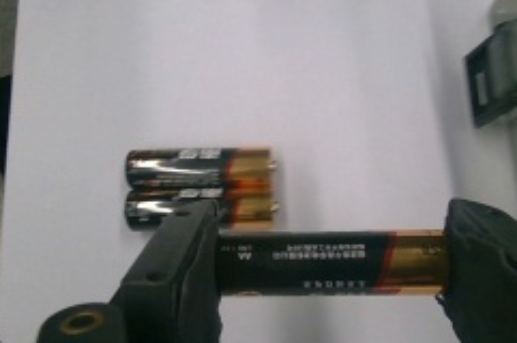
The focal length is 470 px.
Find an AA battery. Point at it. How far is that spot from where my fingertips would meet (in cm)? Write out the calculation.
Where the fingertips would meet: at (327, 230), depth ≈ 11.2 cm
AA battery: at (320, 262), depth ≈ 8.3 cm
Ahead = object depth - fingertip depth = 8.3 - 11.2 = -2.9 cm
Right of the fingertips ≈ -0.4 cm
Down from the fingertips ≈ 0.4 cm
Total distance = sqrt(ahead^2 + right^2 + down^2) = sqrt((-2.9)^2 + (-0.4)^2 + 0.4^2) = 3.0 cm
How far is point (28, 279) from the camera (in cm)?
16.1
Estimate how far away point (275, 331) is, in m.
0.156
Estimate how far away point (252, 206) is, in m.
0.152
